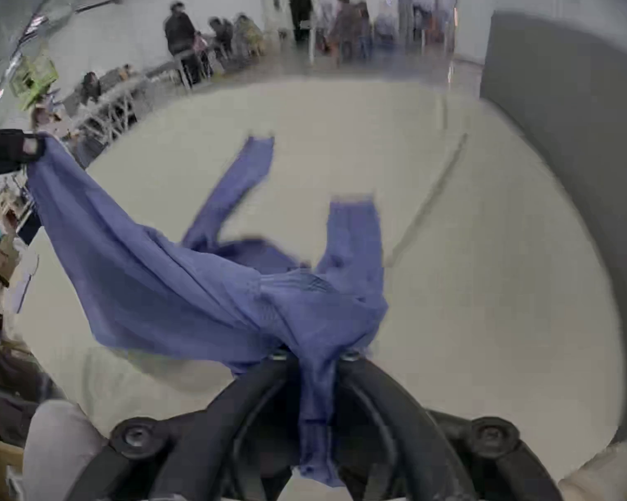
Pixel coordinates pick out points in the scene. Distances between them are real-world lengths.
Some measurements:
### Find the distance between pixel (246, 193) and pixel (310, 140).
Around 25.3 centimeters.

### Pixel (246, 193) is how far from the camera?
Around 46.3 centimeters.

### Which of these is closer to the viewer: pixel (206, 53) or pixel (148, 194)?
Pixel (148, 194).

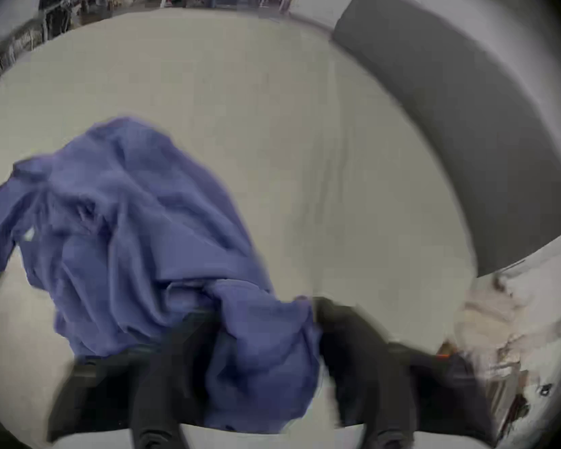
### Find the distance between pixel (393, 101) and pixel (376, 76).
Around 23.5 centimeters.

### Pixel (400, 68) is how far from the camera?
Around 57.0 centimeters.

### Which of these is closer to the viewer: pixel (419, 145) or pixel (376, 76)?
Pixel (419, 145).

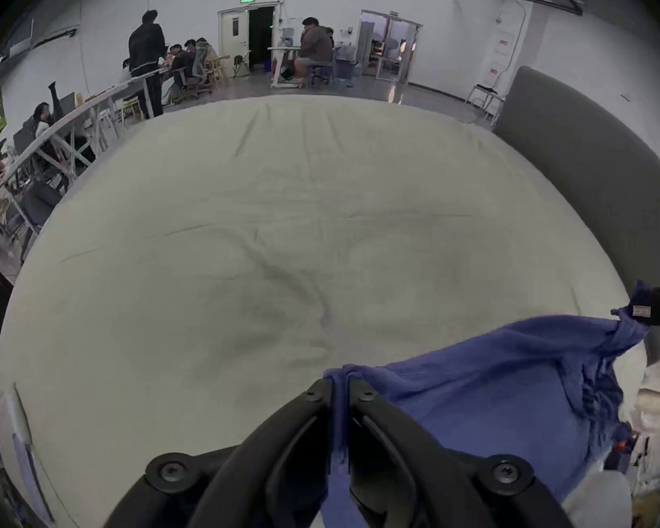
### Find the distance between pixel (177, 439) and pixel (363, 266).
Around 29.2 centimeters.

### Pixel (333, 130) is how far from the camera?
Around 56.4 centimeters.

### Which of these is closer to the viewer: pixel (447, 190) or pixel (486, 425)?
Pixel (486, 425).

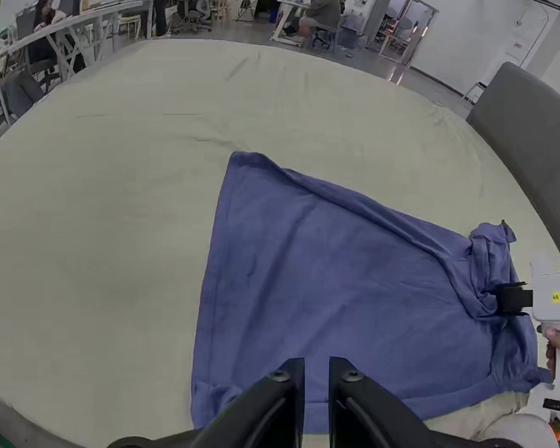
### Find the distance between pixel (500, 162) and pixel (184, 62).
Around 142.8 centimeters.

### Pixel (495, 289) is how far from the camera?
Around 29.5 centimeters.

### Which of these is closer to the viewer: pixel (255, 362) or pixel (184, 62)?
Pixel (255, 362).

